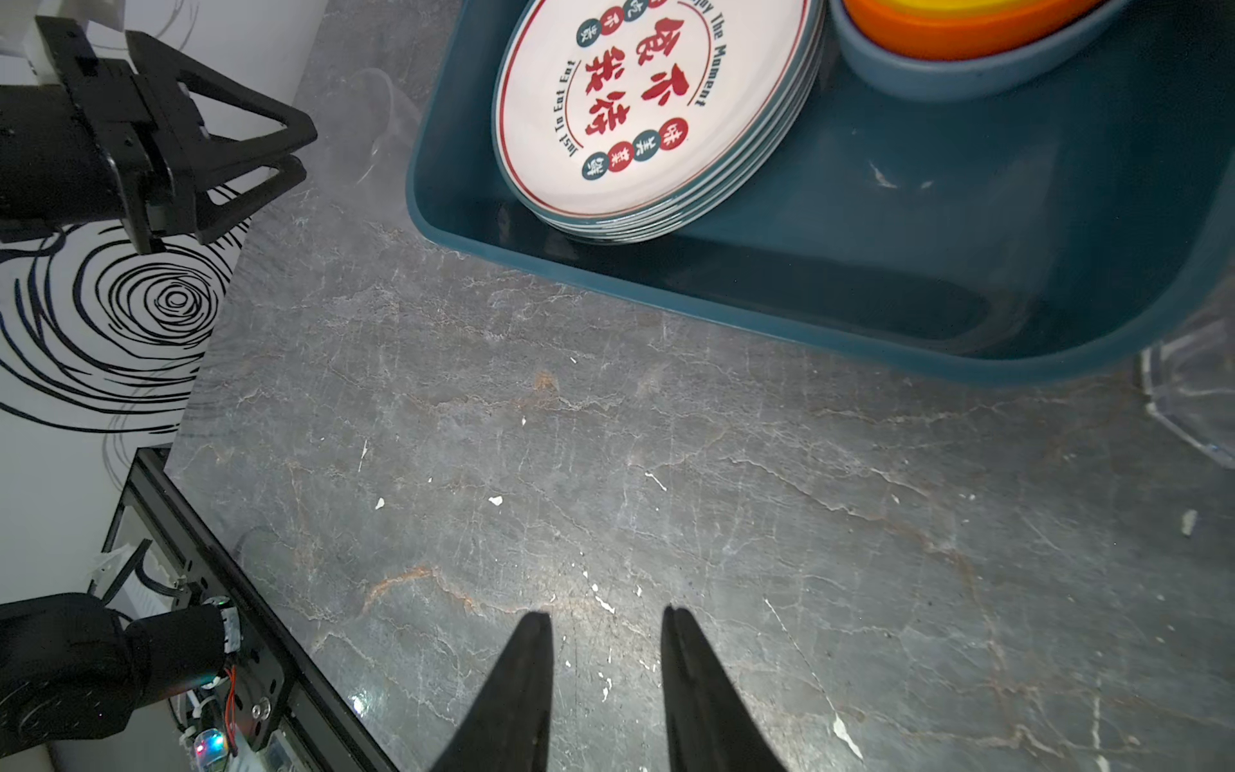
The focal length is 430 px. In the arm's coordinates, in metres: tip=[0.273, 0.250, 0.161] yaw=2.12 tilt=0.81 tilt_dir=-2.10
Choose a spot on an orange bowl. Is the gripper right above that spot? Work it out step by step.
Orange bowl: pixel (933, 38)
Spot straight below the gripper: (724, 546)
Error right in the image: about 0.104 m
Error up in the image: about 0.186 m
Image right, in the arm's axes = (cos(yaw), sin(yaw)) = (cos(2.12), sin(2.12)) = (-0.522, 0.853)
Image up, in the arm's axes = (-sin(yaw), cos(yaw)) = (-0.853, -0.522)
Move = error right * image right + error up * image up = 0.104 * (-0.522, 0.853) + 0.186 * (-0.853, -0.522) = (-0.213, -0.008) m
New position = tip + move = (0.273, 0.250) + (-0.213, -0.008) = (0.060, 0.242) m
Distance to move = sqrt((-0.213)^2 + (-0.008)^2) = 0.213 m
Lined up (within 0.02 m)? 0.213 >= 0.02, so no
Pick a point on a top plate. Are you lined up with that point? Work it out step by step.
Top plate: pixel (637, 89)
Spot straight below the gripper: (724, 546)
Error right in the image: about -0.028 m
Error up in the image: about 0.247 m
Image right, in the arm's axes = (cos(yaw), sin(yaw)) = (cos(2.12), sin(2.12)) = (-0.522, 0.853)
Image up, in the arm's axes = (-sin(yaw), cos(yaw)) = (-0.853, -0.522)
Move = error right * image right + error up * image up = -0.028 * (-0.522, 0.853) + 0.247 * (-0.853, -0.522) = (-0.196, -0.153) m
New position = tip + move = (0.273, 0.250) + (-0.196, -0.153) = (0.077, 0.097) m
Distance to move = sqrt((-0.196)^2 + (-0.153)^2) = 0.249 m
Lined up (within 0.02 m)? 0.249 >= 0.02, so no
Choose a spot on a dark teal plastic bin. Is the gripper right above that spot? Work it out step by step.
Dark teal plastic bin: pixel (992, 239)
Spot straight below the gripper: (724, 546)
Error right in the image: about 0.128 m
Error up in the image: about 0.128 m
Image right, in the arm's axes = (cos(yaw), sin(yaw)) = (cos(2.12), sin(2.12)) = (-0.522, 0.853)
Image up, in the arm's axes = (-sin(yaw), cos(yaw)) = (-0.853, -0.522)
Move = error right * image right + error up * image up = 0.128 * (-0.522, 0.853) + 0.128 * (-0.853, -0.522) = (-0.176, 0.042) m
New position = tip + move = (0.273, 0.250) + (-0.176, 0.042) = (0.097, 0.292) m
Distance to move = sqrt((-0.176)^2 + 0.042^2) = 0.181 m
Lined up (within 0.02 m)? 0.181 >= 0.02, so no
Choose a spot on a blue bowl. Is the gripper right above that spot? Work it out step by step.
Blue bowl: pixel (911, 78)
Spot straight below the gripper: (724, 546)
Error right in the image: about 0.100 m
Error up in the image: about 0.188 m
Image right, in the arm's axes = (cos(yaw), sin(yaw)) = (cos(2.12), sin(2.12)) = (-0.522, 0.853)
Image up, in the arm's axes = (-sin(yaw), cos(yaw)) = (-0.853, -0.522)
Move = error right * image right + error up * image up = 0.100 * (-0.522, 0.853) + 0.188 * (-0.853, -0.522) = (-0.213, -0.013) m
New position = tip + move = (0.273, 0.250) + (-0.213, -0.013) = (0.060, 0.237) m
Distance to move = sqrt((-0.213)^2 + (-0.013)^2) = 0.213 m
Lined up (within 0.02 m)? 0.213 >= 0.02, so no
